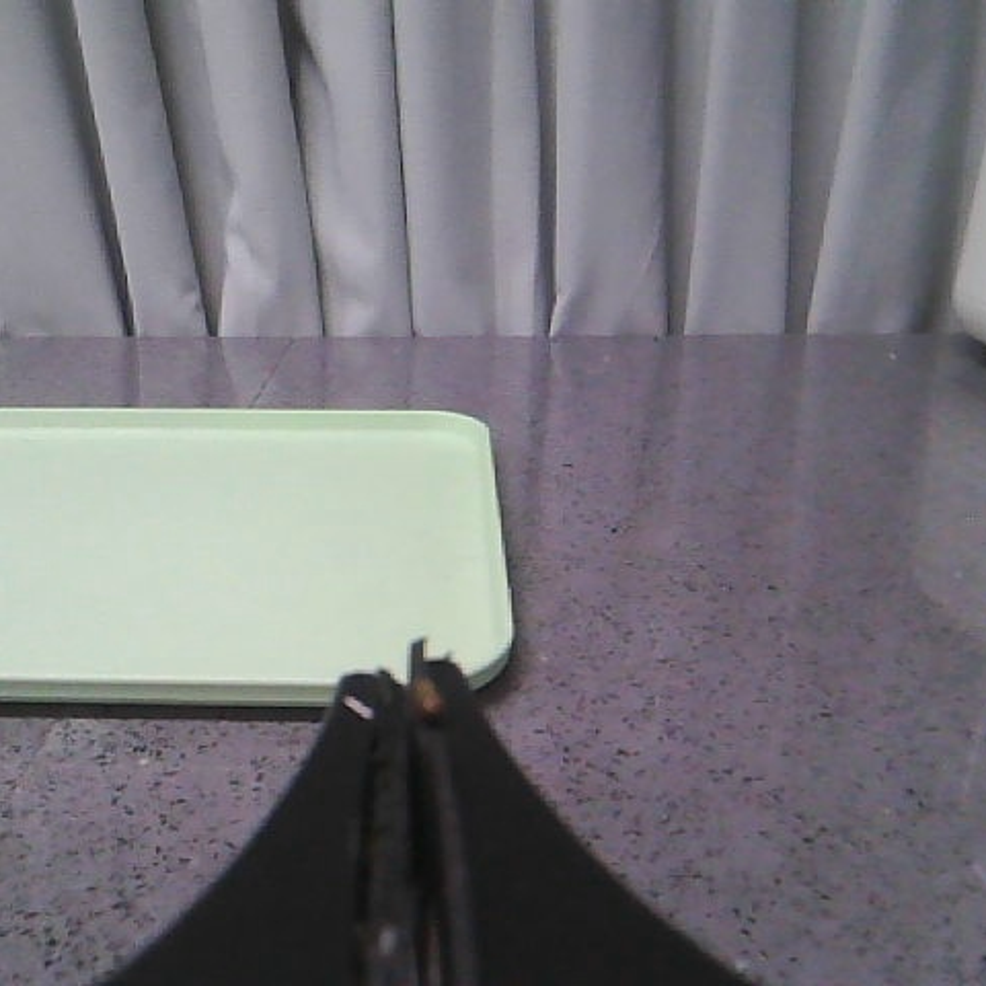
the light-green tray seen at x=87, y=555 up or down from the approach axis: down
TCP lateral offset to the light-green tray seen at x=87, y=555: left 12 cm
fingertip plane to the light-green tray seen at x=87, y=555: 26 cm
